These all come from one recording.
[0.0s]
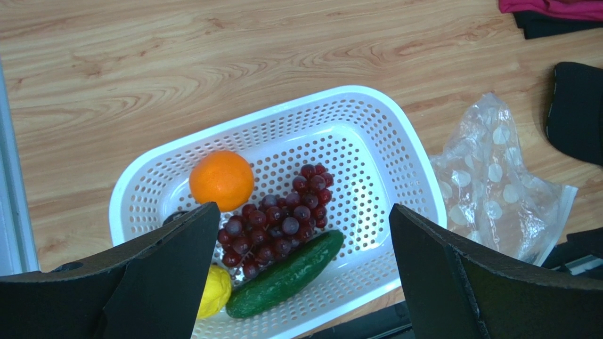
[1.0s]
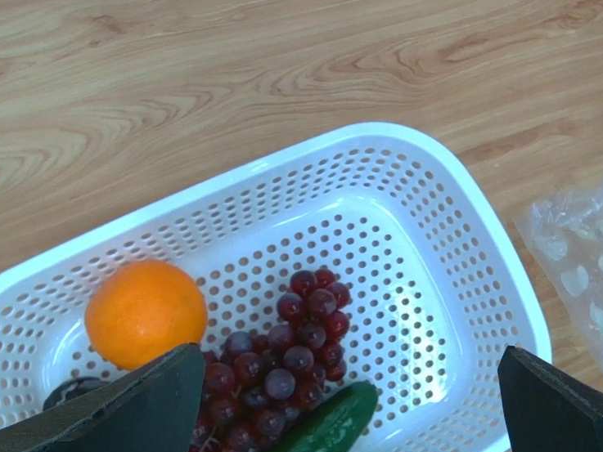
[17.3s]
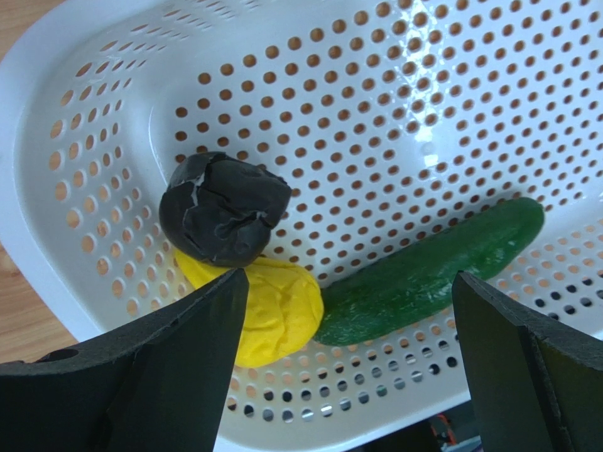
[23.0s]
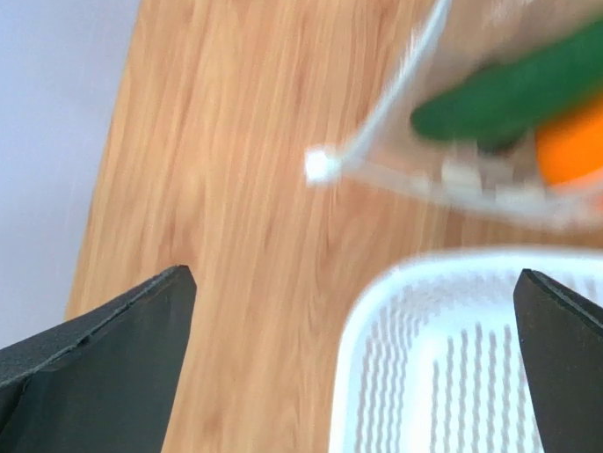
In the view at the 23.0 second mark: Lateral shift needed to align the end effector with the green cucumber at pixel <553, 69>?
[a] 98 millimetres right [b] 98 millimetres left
a
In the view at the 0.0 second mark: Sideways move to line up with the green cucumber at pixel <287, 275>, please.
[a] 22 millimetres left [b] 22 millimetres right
a
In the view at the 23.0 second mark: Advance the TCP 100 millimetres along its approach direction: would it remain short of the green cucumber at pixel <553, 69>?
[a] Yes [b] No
a
